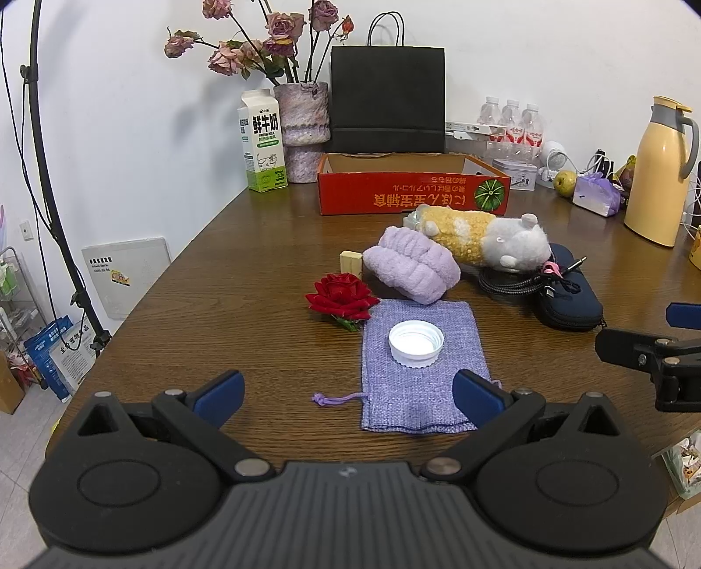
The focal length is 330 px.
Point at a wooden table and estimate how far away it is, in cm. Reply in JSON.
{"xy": [246, 280], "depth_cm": 36.0}
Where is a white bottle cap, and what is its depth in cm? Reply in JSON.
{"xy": [416, 342], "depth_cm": 23.9}
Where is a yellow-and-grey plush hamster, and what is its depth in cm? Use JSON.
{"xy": [486, 239], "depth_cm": 28.9}
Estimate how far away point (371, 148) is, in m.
0.691
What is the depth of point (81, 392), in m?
0.207
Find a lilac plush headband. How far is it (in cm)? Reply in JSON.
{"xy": [412, 272], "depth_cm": 27.9}
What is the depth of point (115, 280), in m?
1.008
